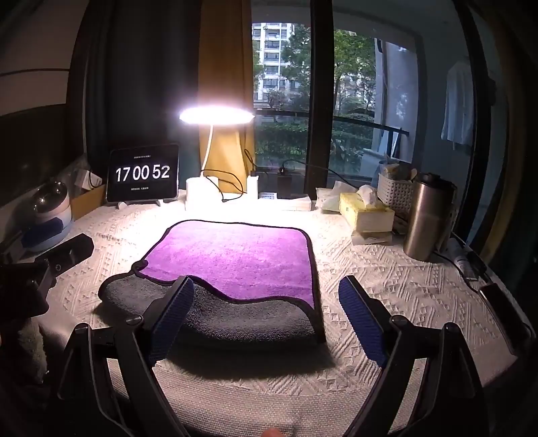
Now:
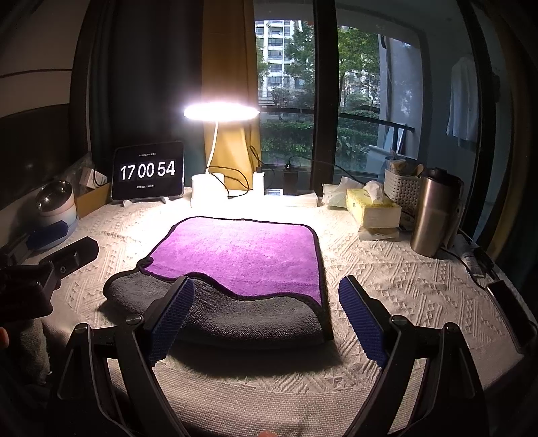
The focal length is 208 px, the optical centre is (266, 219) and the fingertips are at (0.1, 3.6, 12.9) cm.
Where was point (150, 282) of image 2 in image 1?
[145, 285]
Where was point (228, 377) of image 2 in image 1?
[223, 379]
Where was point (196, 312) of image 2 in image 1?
[191, 315]
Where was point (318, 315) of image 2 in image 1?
[311, 318]
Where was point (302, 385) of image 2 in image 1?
[295, 387]
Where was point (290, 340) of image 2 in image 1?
[283, 342]
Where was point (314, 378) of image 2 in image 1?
[307, 380]
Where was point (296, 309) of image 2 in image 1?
[289, 312]
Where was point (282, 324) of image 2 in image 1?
[276, 327]
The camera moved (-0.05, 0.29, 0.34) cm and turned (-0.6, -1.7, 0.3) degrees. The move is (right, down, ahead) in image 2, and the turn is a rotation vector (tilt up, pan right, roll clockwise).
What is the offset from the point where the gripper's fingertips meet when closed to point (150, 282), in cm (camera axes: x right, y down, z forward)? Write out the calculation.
In image 1: (145, 285)
Lens distortion: too large to triangulate
Estimated depth ≈ 24.8 cm
Right of the camera ≈ -16.3 cm
Down from the camera ≈ 8.8 cm
Offset = (right, down, depth) − fingertips = (-16.3, 8.8, 24.8) − (0.1, 3.6, 12.9) = (-16.4, 5.2, 11.9) cm
Would closing now pinch that exact spot? no
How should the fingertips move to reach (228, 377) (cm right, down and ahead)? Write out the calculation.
In image 1: (223, 379)
Lens distortion: too large to triangulate
Estimated depth ≈ 15.1 cm
Right of the camera ≈ -3.5 cm
Down from the camera ≈ 14.9 cm
Offset = (right, down, depth) − fingertips = (-3.5, 14.9, 15.1) − (0.1, 3.6, 12.9) = (-3.6, 11.3, 2.2) cm
Would closing now pinch that exact spot? no
